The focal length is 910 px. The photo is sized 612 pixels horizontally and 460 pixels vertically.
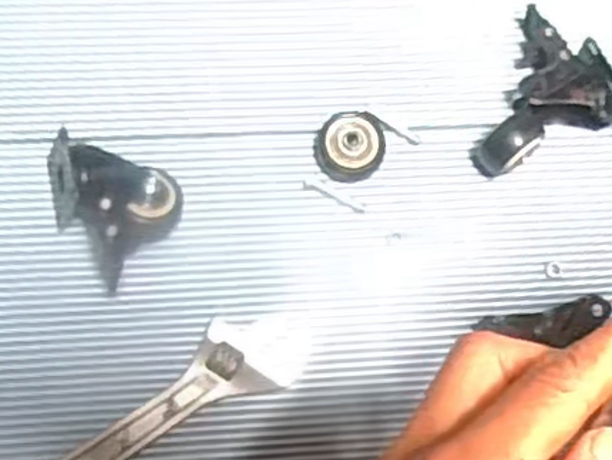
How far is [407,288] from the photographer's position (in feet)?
1.708

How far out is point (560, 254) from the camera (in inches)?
20.44

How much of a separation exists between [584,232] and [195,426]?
0.248 m

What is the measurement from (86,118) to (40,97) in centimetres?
3.4

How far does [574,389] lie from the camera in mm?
237

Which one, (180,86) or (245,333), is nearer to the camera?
(245,333)

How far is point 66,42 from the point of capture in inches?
27.30

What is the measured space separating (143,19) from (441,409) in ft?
1.689

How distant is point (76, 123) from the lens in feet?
2.279

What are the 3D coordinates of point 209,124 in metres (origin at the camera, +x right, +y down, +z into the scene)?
(-0.073, -0.081, 0.725)

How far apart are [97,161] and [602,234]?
0.285 meters

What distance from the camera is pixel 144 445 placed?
1.637 feet

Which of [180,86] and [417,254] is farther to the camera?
[180,86]

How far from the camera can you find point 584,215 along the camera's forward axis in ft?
1.713

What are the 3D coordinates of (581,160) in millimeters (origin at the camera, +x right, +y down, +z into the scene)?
(164, -41, 531)

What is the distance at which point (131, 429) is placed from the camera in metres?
0.500

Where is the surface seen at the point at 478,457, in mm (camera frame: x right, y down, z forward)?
(45, 60, 231)

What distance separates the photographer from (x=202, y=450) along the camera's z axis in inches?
19.93

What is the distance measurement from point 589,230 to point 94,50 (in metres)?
0.391

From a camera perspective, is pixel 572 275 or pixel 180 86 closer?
pixel 572 275

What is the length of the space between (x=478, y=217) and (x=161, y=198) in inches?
7.19
